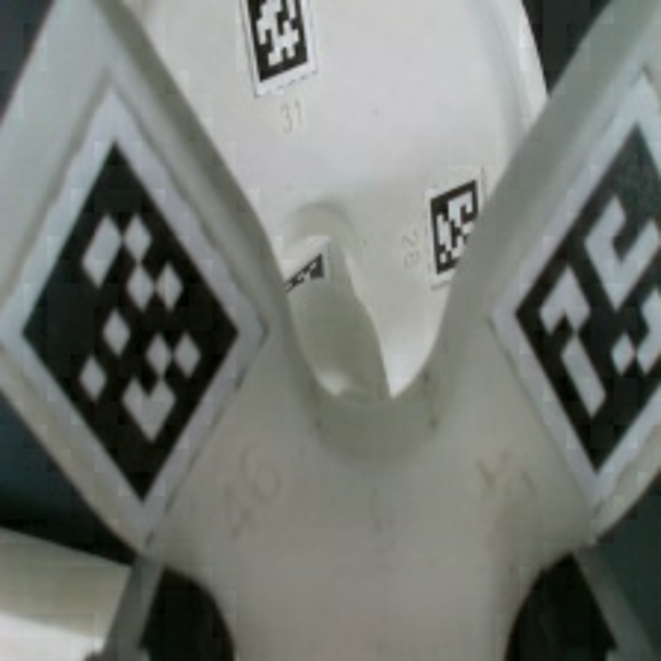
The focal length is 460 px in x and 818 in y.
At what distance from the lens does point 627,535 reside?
245mm

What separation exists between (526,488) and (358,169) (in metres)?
0.134

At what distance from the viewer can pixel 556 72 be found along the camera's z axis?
19.4cm

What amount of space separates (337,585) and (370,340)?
6.8 centimetres

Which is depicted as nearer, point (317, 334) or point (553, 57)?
point (317, 334)

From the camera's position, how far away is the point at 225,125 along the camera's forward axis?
7.25 inches

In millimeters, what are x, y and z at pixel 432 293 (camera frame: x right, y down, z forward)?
(43, -8, 206)

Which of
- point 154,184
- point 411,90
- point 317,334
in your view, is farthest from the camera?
point 411,90

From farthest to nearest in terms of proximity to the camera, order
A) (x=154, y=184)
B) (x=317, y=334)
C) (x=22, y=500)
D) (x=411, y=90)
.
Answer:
(x=22, y=500) > (x=411, y=90) > (x=317, y=334) > (x=154, y=184)

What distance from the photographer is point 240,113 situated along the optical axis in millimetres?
184

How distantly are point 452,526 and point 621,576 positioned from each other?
232 mm

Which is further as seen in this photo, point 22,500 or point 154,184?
point 22,500

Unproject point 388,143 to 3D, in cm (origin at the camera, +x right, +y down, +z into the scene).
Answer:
(2.2, -4.2, 19.1)

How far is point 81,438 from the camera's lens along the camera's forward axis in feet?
0.209

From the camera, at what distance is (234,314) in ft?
0.199

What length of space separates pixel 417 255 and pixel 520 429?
13.8cm

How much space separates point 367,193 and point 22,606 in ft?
0.586

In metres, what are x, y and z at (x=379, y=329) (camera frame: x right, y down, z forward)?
(0.020, 0.001, 0.207)

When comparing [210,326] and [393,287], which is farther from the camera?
[393,287]

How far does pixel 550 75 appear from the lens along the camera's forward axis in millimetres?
194

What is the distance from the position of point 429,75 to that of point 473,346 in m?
0.137

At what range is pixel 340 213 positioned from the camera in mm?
195

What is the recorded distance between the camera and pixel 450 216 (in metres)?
0.199
